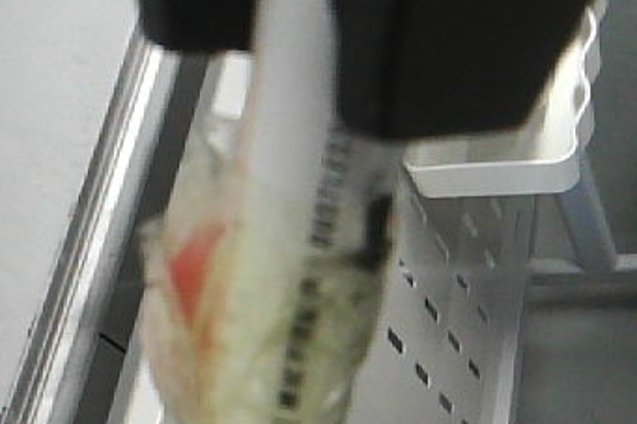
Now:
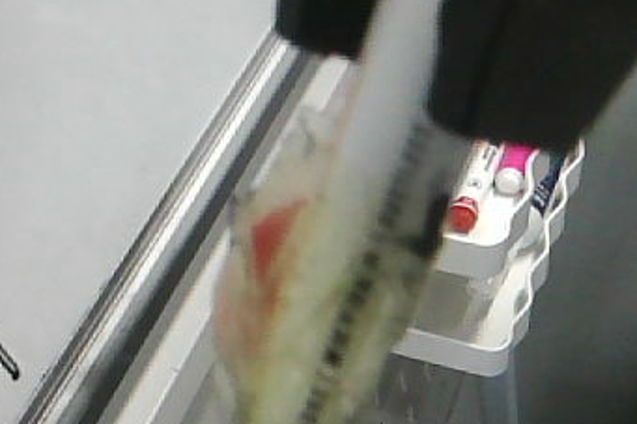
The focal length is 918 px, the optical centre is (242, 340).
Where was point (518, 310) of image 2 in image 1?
[578, 108]
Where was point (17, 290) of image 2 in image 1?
out of view
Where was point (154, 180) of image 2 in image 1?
[97, 71]
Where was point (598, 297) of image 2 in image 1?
out of view
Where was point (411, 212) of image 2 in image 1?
moved
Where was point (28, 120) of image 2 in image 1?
out of view
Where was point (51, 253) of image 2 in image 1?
out of view
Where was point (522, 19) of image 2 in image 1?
on the gripper
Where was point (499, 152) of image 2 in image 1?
out of view
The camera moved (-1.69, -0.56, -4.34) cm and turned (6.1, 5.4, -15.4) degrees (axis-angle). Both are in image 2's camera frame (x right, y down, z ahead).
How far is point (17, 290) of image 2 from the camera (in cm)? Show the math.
Same point in image 1: out of view, so can't triangulate
Estimated depth ~ 24.7 cm
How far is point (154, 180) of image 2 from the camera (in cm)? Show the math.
Same point in image 1: (97, 71)
Lens distortion: small
Without the rotation = (97, 71) rotated by (-6.1, -5.4, 15.4) degrees = (76, 130)
Disparity in x = 76 - 154 = -78 px
Pixels from centre = 76 - 242 = -166 px
Depth = (focal length * move right - pixels from centre * move ahead) / disparity = (918 * (-1.69) - (-166) * (-4.34)) / (-78) = (-1551.42 - 720.44) / (-78) = -2271.86 / (-78) = 29.1 cm
